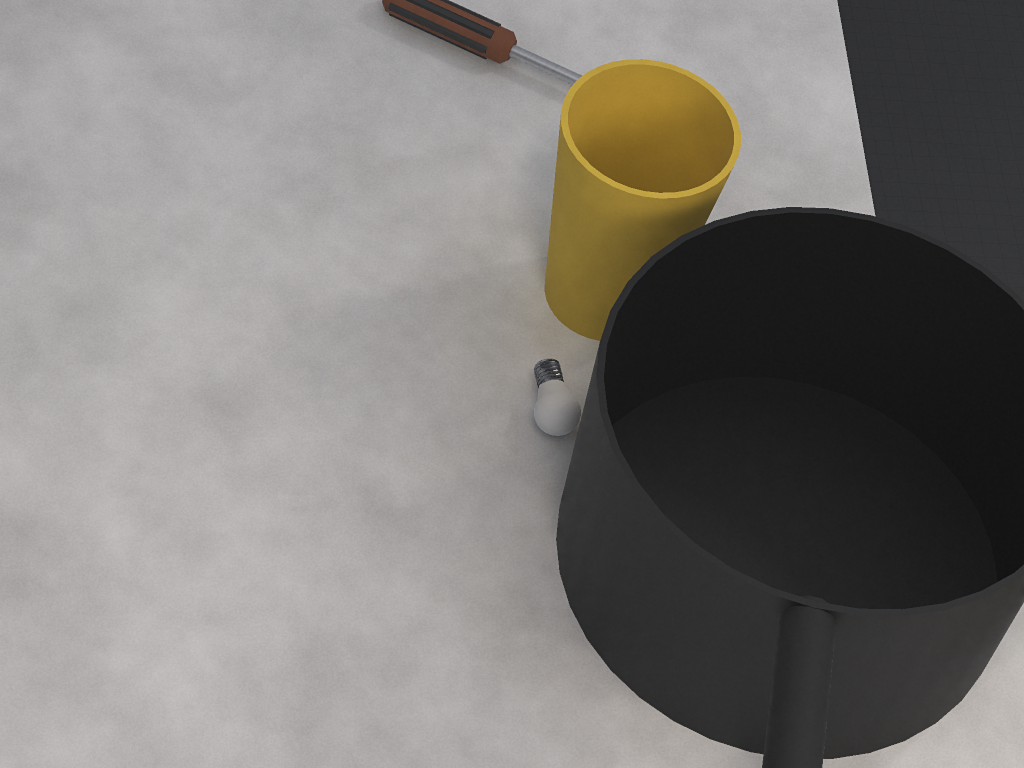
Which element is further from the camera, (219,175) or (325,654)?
(219,175)

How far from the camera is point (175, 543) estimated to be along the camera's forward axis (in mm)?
1268

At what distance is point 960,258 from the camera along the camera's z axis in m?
1.27

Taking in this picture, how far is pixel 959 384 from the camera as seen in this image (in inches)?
51.80

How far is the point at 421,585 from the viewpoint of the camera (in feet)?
4.18

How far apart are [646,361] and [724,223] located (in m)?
0.08

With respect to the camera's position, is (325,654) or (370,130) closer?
(325,654)

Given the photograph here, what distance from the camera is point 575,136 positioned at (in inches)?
52.08

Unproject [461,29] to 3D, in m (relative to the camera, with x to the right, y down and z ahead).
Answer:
(-0.024, -0.167, 1.445)

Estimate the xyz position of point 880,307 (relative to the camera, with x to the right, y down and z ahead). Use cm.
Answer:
(15.8, -3.3, 131.5)

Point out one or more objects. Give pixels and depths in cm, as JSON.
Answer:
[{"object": "screwdriver", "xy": [471, 33], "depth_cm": 144.4}, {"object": "cup", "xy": [639, 149], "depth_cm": 134.8}]

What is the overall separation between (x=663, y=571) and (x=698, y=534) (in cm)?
11.9

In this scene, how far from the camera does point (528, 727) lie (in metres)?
1.24

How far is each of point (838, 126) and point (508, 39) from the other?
164mm

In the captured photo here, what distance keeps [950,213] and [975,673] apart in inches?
10.67

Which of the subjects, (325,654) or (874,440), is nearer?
(325,654)

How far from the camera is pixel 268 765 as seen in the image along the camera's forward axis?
1213 millimetres

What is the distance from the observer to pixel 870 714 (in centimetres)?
122.7
